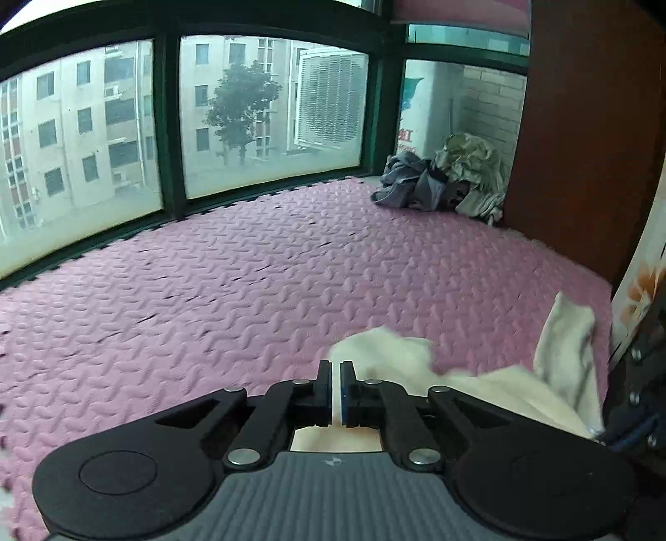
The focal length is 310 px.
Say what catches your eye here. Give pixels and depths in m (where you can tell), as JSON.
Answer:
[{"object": "brown wooden panel", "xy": [583, 125]}, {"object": "pink embossed foam mat", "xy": [250, 266], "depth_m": 0.431}]

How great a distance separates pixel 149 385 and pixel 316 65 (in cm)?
80.4

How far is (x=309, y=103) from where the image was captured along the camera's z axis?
706 mm

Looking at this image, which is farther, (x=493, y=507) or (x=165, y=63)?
(x=165, y=63)

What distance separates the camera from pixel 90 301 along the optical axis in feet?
1.104

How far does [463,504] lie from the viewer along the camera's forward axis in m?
0.043

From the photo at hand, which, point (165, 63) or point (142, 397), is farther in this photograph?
point (165, 63)

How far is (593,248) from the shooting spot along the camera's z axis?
1.565 feet

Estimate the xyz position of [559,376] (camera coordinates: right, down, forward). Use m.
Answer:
(0.244, 0.090, 0.262)

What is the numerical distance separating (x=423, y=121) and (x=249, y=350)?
1.090 metres

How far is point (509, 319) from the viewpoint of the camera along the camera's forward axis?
1.169 ft

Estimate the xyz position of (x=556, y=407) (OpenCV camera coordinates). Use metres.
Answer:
(0.199, 0.102, 0.211)

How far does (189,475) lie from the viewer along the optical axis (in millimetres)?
50

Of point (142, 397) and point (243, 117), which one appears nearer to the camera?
point (142, 397)

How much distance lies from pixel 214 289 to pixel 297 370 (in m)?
0.175

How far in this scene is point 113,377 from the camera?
0.812ft

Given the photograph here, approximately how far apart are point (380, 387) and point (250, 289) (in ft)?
1.013

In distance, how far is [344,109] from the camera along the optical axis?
0.792m
